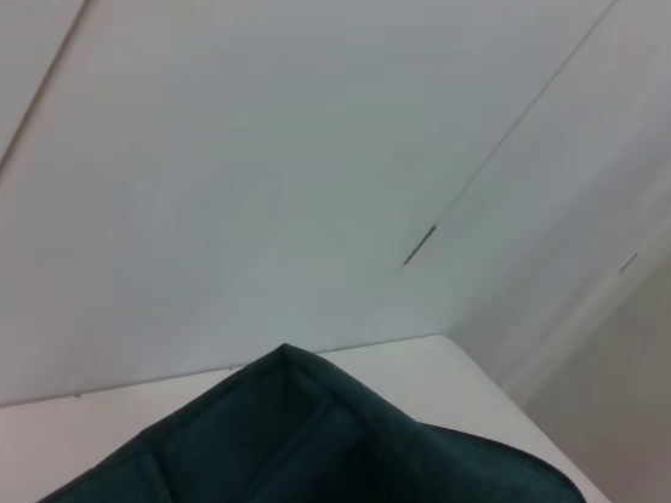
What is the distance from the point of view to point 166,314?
43.6 cm

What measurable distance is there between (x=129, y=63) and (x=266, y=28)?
2.57 inches

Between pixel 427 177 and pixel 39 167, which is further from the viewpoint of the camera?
pixel 427 177

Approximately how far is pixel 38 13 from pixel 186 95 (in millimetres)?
78

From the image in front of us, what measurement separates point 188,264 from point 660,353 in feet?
4.535

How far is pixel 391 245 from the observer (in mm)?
574

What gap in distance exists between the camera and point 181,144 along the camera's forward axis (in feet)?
1.121

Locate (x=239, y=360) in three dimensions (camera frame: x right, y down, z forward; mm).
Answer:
(-70, 80, 545)

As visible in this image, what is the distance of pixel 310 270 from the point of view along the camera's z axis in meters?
0.515

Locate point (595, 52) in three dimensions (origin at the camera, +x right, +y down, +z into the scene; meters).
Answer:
(0.197, -0.151, 0.563)

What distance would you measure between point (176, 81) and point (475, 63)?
0.714ft

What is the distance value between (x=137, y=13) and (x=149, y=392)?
269mm

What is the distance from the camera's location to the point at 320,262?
0.517 metres

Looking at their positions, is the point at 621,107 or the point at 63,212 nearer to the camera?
the point at 63,212

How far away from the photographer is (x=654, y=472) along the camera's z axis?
1.562 metres

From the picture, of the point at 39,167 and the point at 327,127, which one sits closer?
the point at 39,167

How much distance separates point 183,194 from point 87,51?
0.104 m

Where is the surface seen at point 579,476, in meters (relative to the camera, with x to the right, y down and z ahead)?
(0.249, 0.231, 0.765)

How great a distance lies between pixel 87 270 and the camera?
362 millimetres

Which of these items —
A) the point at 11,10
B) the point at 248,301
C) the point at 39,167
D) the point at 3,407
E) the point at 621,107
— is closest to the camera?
the point at 11,10

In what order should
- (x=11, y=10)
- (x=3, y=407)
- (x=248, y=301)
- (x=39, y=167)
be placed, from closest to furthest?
1. (x=11, y=10)
2. (x=39, y=167)
3. (x=3, y=407)
4. (x=248, y=301)

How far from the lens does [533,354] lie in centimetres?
131.1

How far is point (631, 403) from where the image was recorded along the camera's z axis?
5.192 ft
